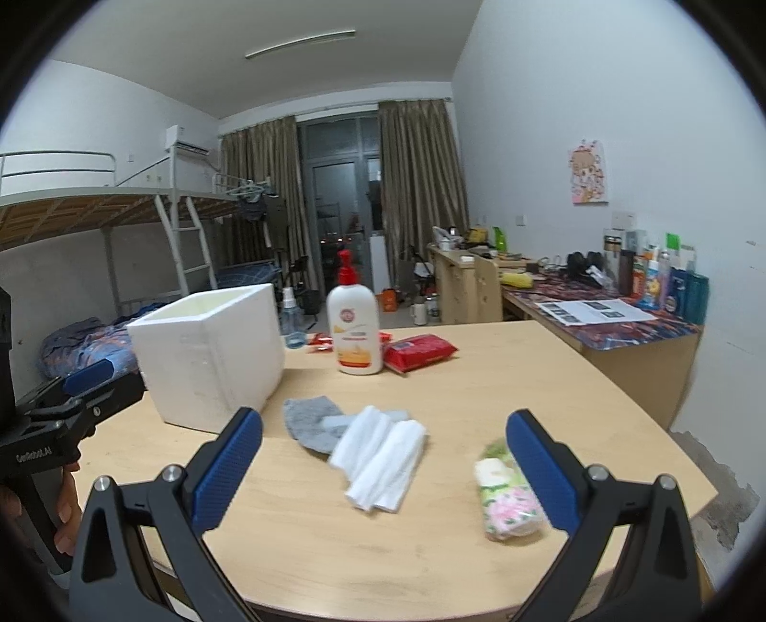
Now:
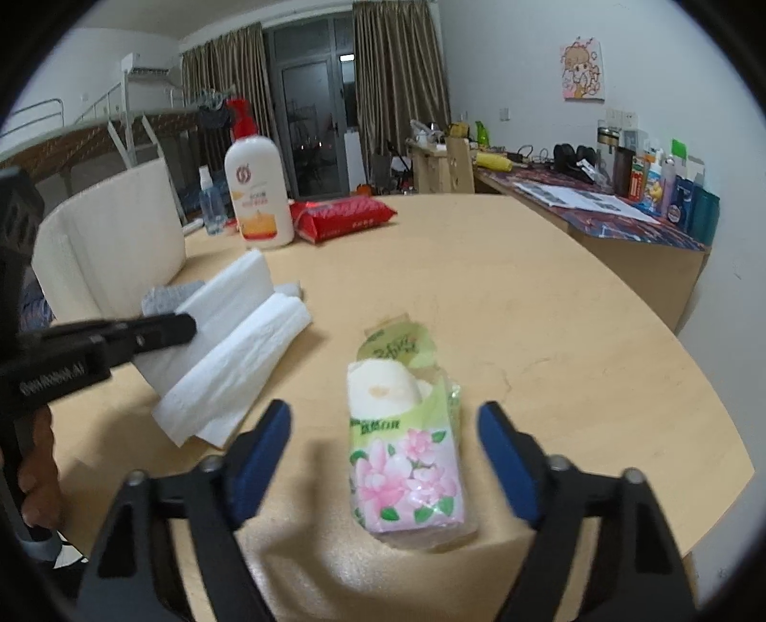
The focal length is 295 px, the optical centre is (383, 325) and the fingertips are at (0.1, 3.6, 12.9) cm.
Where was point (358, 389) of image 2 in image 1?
[484, 473]
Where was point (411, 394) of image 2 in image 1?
[508, 472]
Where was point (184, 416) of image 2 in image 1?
[368, 492]
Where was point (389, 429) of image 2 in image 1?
[504, 487]
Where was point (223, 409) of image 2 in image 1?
[389, 488]
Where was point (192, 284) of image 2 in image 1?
[317, 399]
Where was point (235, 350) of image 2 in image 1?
[391, 452]
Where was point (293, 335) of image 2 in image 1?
[421, 446]
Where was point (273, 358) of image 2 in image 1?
[411, 457]
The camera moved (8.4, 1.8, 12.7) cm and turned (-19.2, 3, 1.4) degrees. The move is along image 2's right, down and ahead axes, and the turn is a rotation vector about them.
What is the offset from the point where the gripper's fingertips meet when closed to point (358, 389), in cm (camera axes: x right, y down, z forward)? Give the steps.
In image 1: (484, 473)
Lens distortion: too large to triangulate
Estimated depth ~ 11.8 cm
Right of the camera = (x - centre x) * depth / focal length = (358 - 383) * 11.8 / 295 = -1.0 cm
Down from the camera = (y - centre y) * depth / focal length = (389 - 325) * 11.8 / 295 = 2.6 cm
From the fingertips = (right, down, depth) - fingertips = (-1.0, 2.6, 11.8) - (0.1, 3.6, 12.9) = (-1.1, -1.0, -1.1) cm
Between the fingers? maybe
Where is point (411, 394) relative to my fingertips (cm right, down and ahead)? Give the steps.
In image 1: (508, 472)
Lens distortion: too large to triangulate
Estimated depth ~ 11.5 cm
Right of the camera = (x - centre x) * depth / focal length = (411 - 383) * 11.5 / 295 = 1.1 cm
Down from the camera = (y - centre y) * depth / focal length = (394 - 325) * 11.5 / 295 = 2.7 cm
From the fingertips = (right, down, depth) - fingertips = (1.1, 2.7, 11.5) - (0.1, 3.6, 12.9) = (1.0, -0.9, -1.4) cm
Between the fingers? maybe
